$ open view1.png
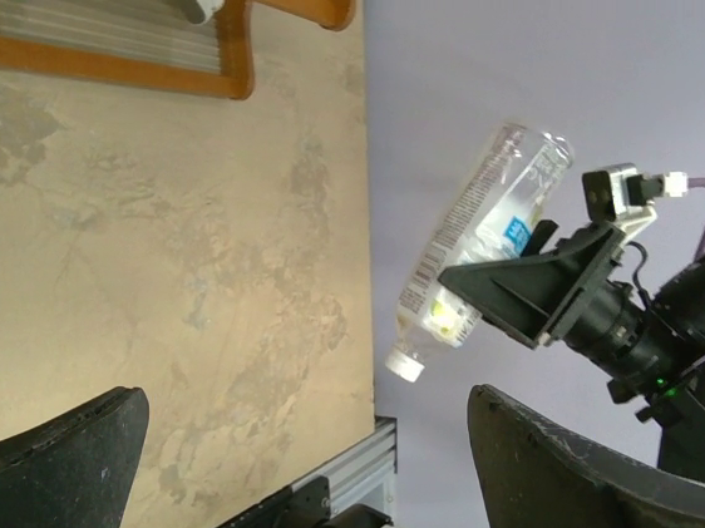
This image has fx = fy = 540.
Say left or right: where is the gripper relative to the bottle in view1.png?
Left.
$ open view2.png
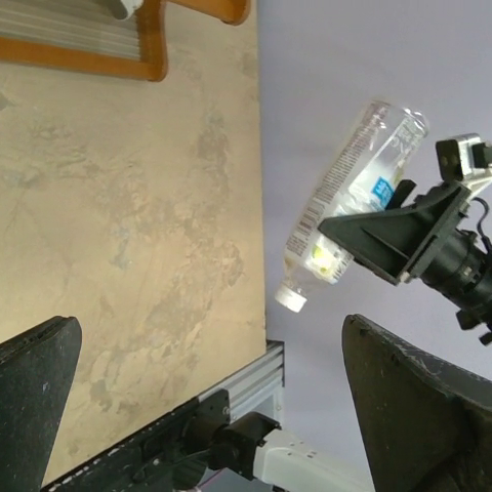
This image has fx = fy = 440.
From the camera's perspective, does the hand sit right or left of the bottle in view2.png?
Left.
